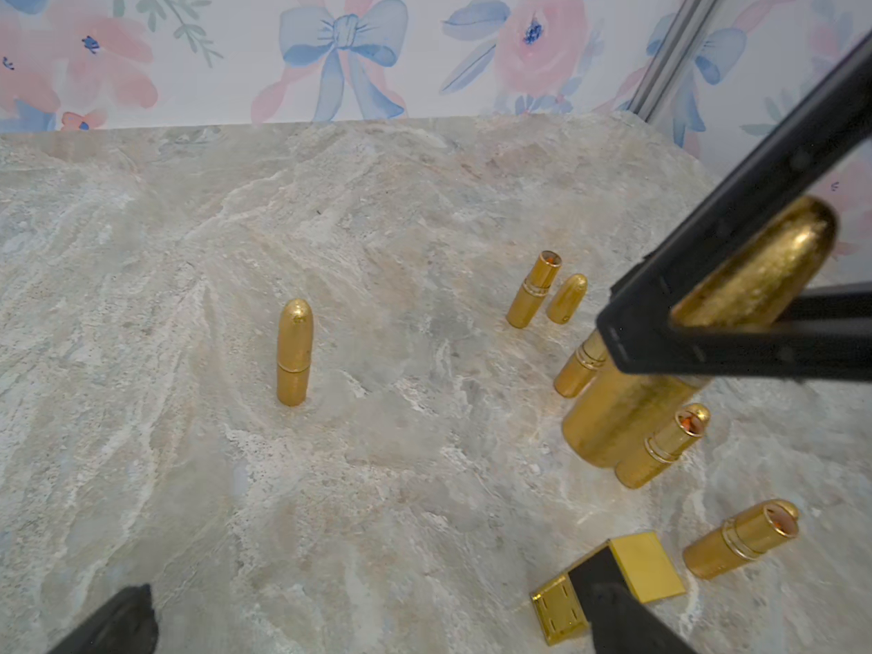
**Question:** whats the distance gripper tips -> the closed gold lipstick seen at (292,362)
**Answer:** 0.171 m

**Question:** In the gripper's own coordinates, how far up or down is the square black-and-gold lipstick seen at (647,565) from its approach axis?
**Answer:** down 0.066 m

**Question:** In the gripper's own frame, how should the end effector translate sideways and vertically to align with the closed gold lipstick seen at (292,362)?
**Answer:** left 0.045 m and down 0.038 m

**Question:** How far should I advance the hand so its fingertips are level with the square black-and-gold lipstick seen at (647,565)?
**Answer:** 0.061 m

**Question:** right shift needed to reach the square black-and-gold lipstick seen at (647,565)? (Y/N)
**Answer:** Y

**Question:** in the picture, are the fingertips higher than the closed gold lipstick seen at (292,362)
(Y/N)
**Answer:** N

